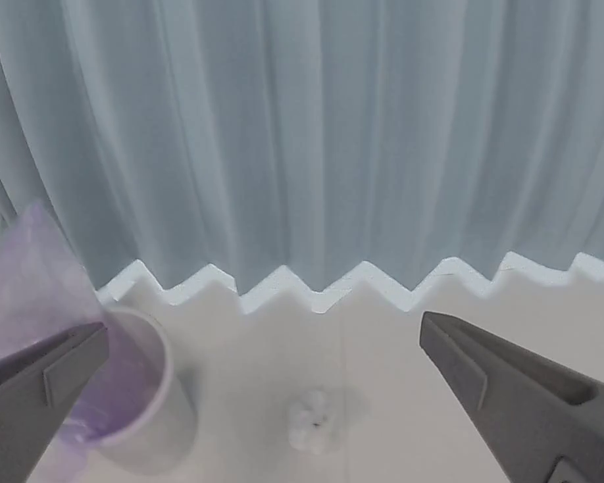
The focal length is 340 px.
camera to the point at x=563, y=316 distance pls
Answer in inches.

25.7

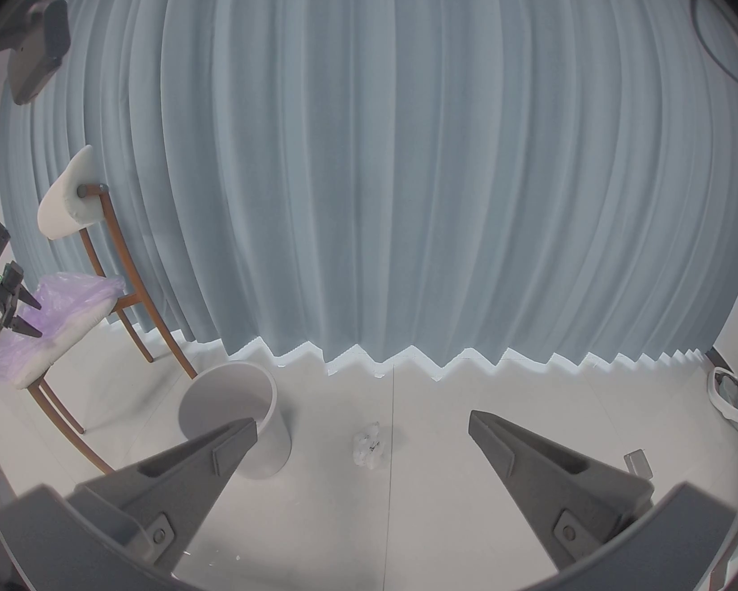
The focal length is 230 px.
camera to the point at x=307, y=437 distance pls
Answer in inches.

21.3

